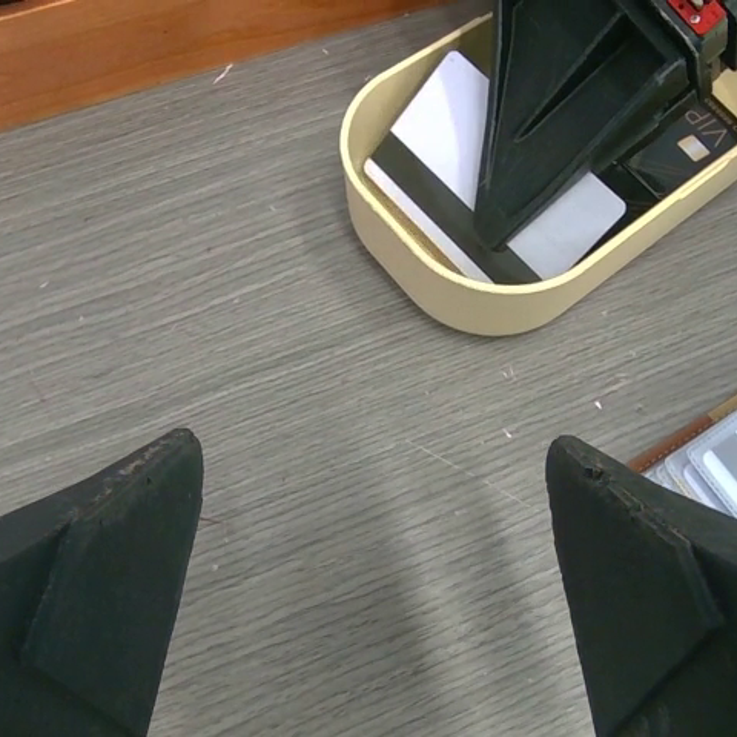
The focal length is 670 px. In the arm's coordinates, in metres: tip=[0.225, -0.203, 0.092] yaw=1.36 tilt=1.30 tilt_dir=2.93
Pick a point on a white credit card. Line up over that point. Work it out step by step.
White credit card: pixel (439, 122)
Going straight down, the gripper lands at: (371, 524)
Offset right in the image ≈ 0.023 m
Offset up in the image ≈ 0.134 m
Image right, in the arm's axes = (cos(yaw), sin(yaw)) = (cos(1.36), sin(1.36)) = (0.209, 0.978)
Image up, in the arm's axes = (-sin(yaw), cos(yaw)) = (-0.978, 0.209)
Move = offset right · image right + offset up · image up = 0.023 · (0.209, 0.978) + 0.134 · (-0.978, 0.209) = (-0.126, 0.051) m
Target = tip + move = (0.225, -0.203) + (-0.126, 0.051) = (0.099, -0.152) m
Distance to move = √((-0.126)² + 0.051²) = 0.136 m
Lined up before the move (within 0.02 m)? 0.136 ≥ 0.02, so no
